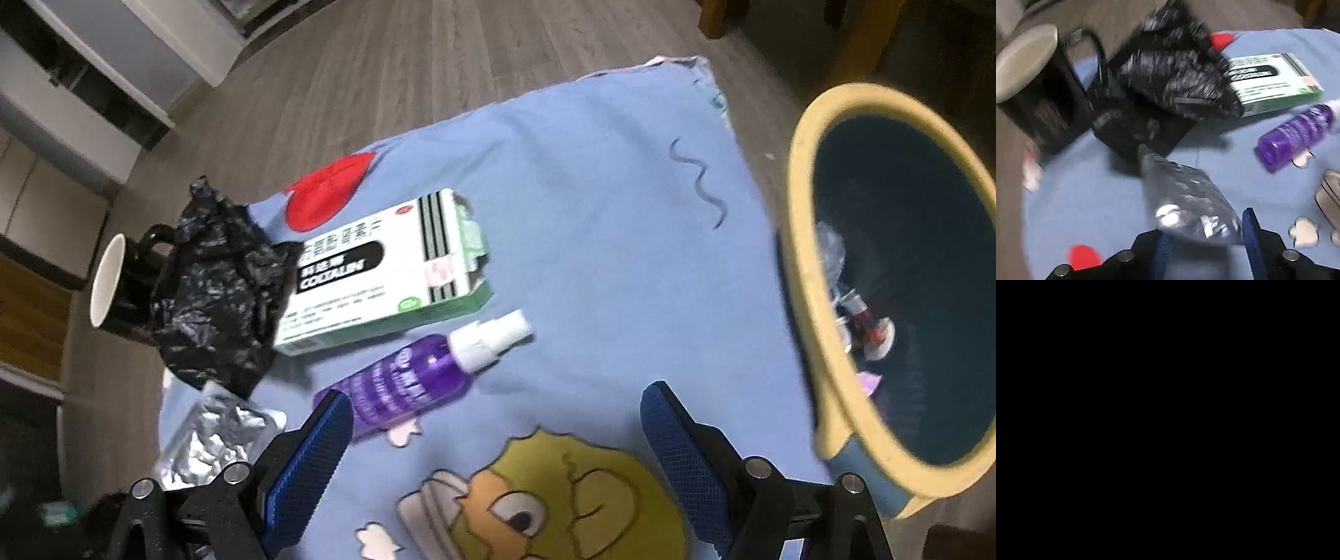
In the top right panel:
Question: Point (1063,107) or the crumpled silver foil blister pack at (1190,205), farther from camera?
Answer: Probably point (1063,107).

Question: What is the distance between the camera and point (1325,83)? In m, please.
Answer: 0.217m, roughly.

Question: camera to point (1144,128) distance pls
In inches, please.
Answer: The camera is 6.6in from point (1144,128).

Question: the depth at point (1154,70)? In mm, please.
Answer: Somewhere near 169mm.

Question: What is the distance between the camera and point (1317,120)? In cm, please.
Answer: It's 16.9cm away.

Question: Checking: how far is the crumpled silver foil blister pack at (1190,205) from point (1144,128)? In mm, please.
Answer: Around 78mm.

